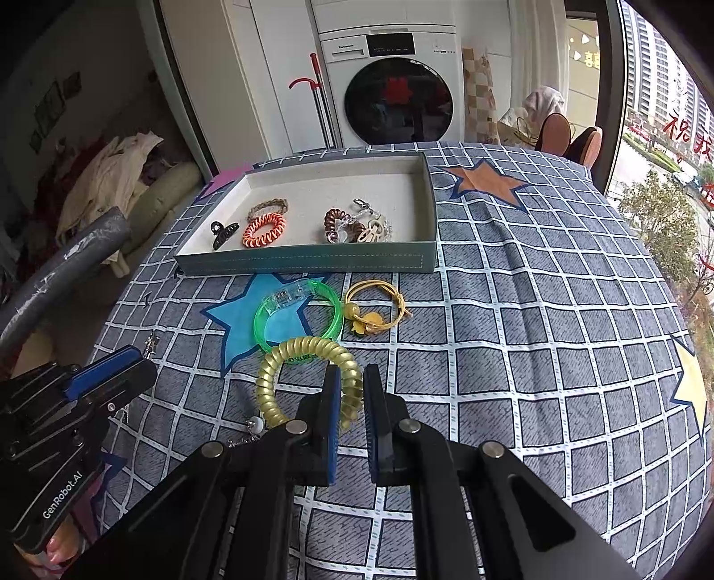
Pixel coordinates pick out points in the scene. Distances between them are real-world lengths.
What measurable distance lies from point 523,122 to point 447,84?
44.7 centimetres

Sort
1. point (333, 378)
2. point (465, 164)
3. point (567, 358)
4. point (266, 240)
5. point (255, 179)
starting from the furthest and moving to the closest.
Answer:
point (255, 179) > point (465, 164) > point (266, 240) > point (567, 358) > point (333, 378)

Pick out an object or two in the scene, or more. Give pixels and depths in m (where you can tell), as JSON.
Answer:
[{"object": "worktop", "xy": [536, 357], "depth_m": 0.167}, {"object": "braided beige band", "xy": [268, 208]}, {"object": "shallow teal-sided tray", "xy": [313, 261], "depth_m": 0.247}, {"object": "orange spiral hair tie", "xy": [264, 230]}, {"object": "yellow-gold spiral hair tie", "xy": [308, 379]}, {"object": "white front-loading washing machine", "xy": [393, 80], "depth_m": 0.887}]

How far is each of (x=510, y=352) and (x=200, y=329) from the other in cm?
27.3

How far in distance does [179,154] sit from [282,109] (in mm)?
541

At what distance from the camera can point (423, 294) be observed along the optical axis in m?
0.223

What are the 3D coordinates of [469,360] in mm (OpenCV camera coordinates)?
(84, 39, 177)

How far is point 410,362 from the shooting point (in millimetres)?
187

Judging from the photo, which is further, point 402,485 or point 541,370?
point 541,370

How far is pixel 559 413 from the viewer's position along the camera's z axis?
137 mm

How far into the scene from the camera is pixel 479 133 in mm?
1063

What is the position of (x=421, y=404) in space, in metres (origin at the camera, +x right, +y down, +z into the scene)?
(0.047, 0.065, 0.167)

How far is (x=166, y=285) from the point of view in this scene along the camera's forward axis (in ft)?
0.976

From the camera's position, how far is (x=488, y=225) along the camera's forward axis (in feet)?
0.869

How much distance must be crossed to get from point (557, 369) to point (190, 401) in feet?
0.955

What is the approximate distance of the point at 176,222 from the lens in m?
0.419

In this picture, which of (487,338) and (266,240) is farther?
(266,240)

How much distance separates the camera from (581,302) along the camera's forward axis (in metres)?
0.184
